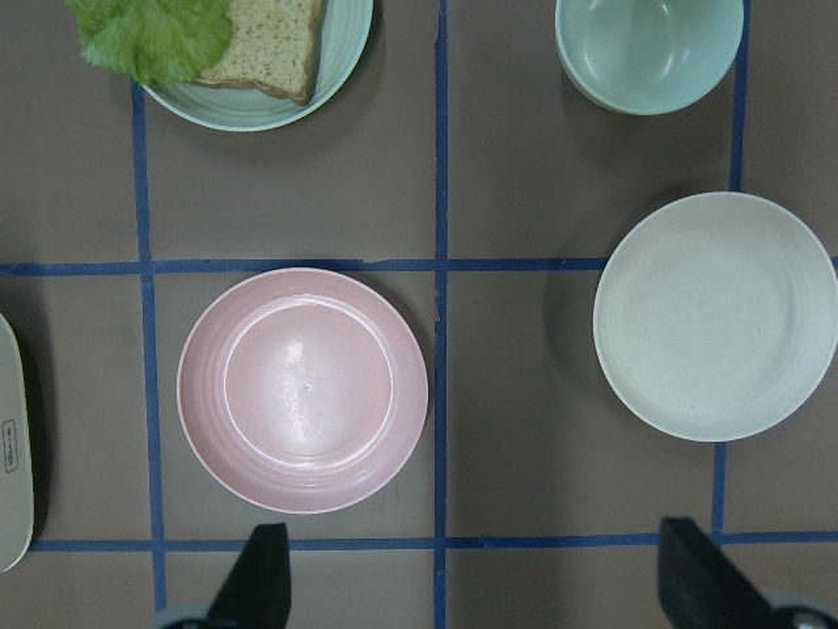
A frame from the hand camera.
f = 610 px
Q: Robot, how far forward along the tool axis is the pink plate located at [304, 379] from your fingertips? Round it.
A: 0.35 m.
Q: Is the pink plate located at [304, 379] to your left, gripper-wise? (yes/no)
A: Yes.
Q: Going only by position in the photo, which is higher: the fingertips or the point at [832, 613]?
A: The fingertips.
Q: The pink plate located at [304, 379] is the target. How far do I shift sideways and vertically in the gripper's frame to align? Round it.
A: Left 0.11 m and down 0.03 m.
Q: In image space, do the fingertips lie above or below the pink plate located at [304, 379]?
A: Below.
